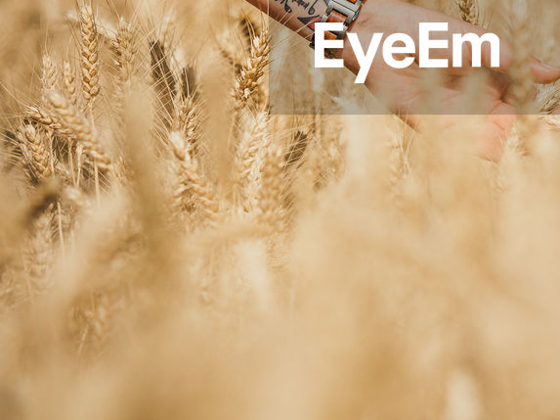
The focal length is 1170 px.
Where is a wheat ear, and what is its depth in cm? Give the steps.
Pixel: (89, 55)
Edge pixels: (88, 6), (91, 106)
Span in the image = √((91 - 88)² + (106 - 6)²) = 100 px
True span ≈ 6.7 cm
Depth = focal length × true span / span in the image = 1170 × 6.7 / 100 = 78.4 cm
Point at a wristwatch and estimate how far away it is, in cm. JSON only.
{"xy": [346, 4], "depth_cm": 85.5}
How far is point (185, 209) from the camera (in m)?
0.72
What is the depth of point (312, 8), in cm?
86.1
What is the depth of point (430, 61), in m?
0.84
